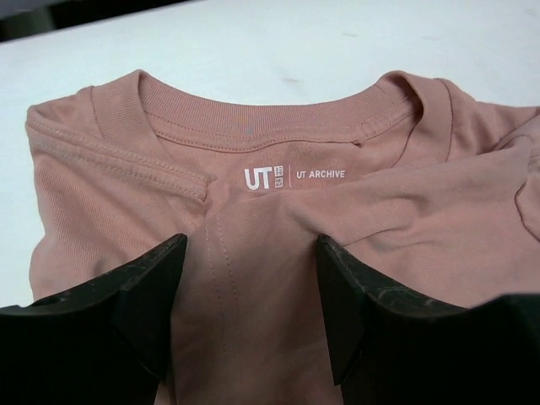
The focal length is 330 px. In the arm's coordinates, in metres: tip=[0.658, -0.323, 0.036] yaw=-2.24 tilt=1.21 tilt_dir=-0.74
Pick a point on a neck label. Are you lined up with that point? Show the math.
Neck label: pixel (291, 177)
Spot straight below the gripper: (251, 242)
Gap right in the picture ≈ 0.019 m
Gap up in the picture ≈ 0.033 m
Picture right, in the arm's axes = (cos(yaw), sin(yaw)) = (cos(-2.24), sin(-2.24)) = (-0.620, -0.784)
Picture up, in the arm's axes = (-sin(yaw), cos(yaw)) = (0.784, -0.620)
Move = gap right × picture right + gap up × picture up = 0.019 × (-0.620, -0.784) + 0.033 × (0.784, -0.620) = (0.014, -0.035) m
Target = tip + move = (0.658, -0.323) + (0.014, -0.035) = (0.672, -0.358) m
Distance to move = √(0.014² + (-0.035)²) = 0.038 m
Lined up (within 0.02 m)? 0.038 ≥ 0.02, so no
